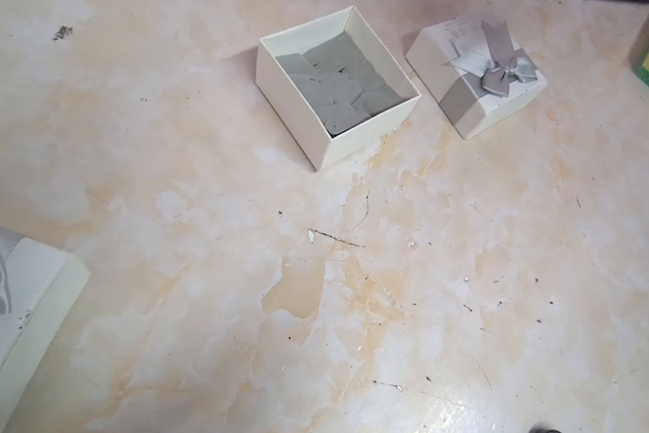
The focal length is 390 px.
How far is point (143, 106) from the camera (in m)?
0.219
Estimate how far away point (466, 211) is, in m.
0.258
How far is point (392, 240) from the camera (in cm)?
23.5
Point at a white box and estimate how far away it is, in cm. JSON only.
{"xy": [326, 148], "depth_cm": 22.3}
